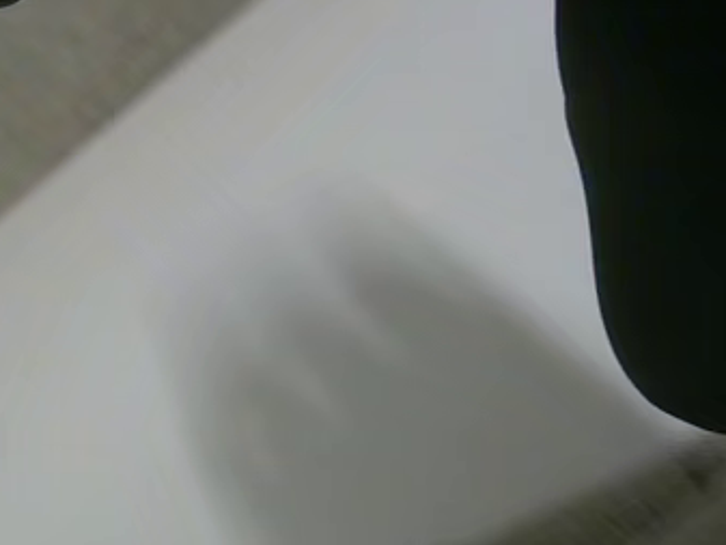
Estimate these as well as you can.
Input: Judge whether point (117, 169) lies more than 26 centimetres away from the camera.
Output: Yes.
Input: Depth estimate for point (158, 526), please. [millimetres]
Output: 255 millimetres.
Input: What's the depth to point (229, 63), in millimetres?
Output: 501 millimetres.
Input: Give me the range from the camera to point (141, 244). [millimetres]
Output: 398 millimetres.
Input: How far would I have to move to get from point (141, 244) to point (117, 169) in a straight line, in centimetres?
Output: 10.7 centimetres.
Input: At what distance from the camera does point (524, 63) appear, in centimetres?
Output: 32.1 centimetres.
